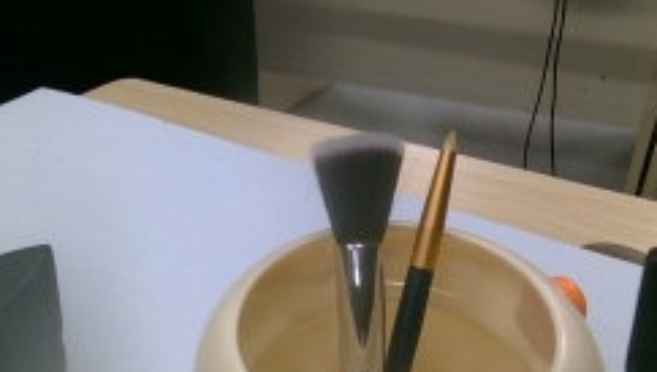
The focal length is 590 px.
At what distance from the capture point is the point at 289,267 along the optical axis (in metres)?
0.172

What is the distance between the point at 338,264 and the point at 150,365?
141 mm

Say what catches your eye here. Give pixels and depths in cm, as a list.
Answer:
- thin gold-handled brush (422,291): 17.1 cm
- grey-tufted makeup brush (359,270): 16.6 cm

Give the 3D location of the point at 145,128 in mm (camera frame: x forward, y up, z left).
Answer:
(494, 48, 156)

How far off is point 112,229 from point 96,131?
0.160 m

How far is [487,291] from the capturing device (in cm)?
17.3

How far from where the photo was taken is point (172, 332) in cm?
28.3

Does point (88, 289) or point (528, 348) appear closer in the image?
point (528, 348)

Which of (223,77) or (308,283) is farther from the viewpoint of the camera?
(223,77)

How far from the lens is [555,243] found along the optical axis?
33.2 cm

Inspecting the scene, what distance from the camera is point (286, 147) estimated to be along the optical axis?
490 millimetres

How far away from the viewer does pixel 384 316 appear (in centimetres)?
16.8

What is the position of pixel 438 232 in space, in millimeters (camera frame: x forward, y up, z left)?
(173, -14, -32)

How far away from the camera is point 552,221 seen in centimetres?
38.3

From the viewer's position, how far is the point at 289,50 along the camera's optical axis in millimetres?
1774

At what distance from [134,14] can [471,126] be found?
0.918m

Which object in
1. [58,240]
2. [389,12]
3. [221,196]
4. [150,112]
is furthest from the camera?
[389,12]

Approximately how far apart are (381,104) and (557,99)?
528 millimetres
